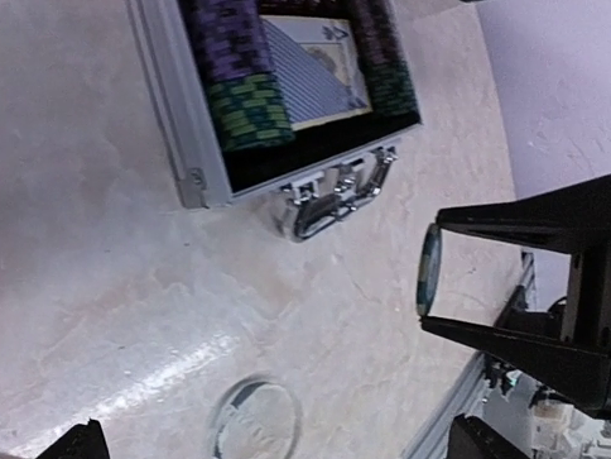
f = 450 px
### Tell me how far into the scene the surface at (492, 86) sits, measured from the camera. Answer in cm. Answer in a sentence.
The camera sees the surface at (492, 86) at a depth of 61.8 centimetres.

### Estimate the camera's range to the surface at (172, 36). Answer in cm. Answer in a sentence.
In camera coordinates, the surface at (172, 36) has a depth of 16.7 centimetres.

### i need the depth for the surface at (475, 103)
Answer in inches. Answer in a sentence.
Looking through the camera, the surface at (475, 103) is about 21.3 inches away.

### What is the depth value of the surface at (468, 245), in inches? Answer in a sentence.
In camera coordinates, the surface at (468, 245) has a depth of 19.1 inches.

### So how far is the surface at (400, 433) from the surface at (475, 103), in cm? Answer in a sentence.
Going straight from the surface at (400, 433) to the surface at (475, 103) covers 41.0 centimetres.

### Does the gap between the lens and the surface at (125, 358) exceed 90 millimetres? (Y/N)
Y.

